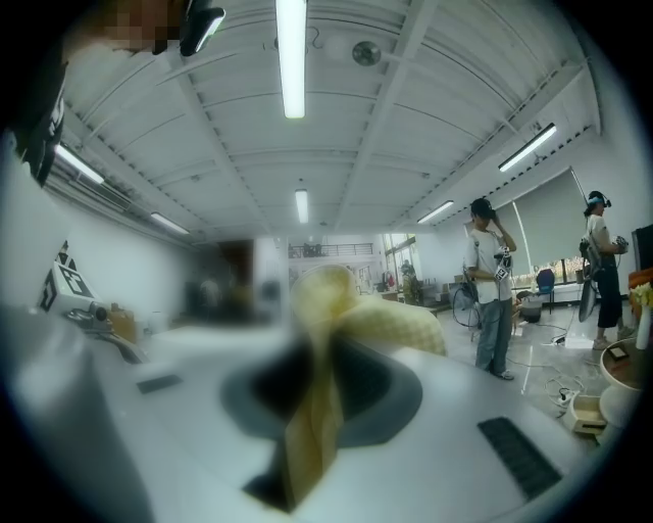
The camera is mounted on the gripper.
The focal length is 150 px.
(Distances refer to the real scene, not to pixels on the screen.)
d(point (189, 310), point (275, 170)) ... 17.2 ft
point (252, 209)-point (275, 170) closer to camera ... point (275, 170)
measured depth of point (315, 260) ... 16.2 ft
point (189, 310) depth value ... 13.2 ft
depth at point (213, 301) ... 10.3 ft
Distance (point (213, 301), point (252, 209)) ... 7.7 ft
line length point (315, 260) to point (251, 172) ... 10.7 ft
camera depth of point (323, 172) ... 7.7 ft
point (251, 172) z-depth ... 7.0 ft
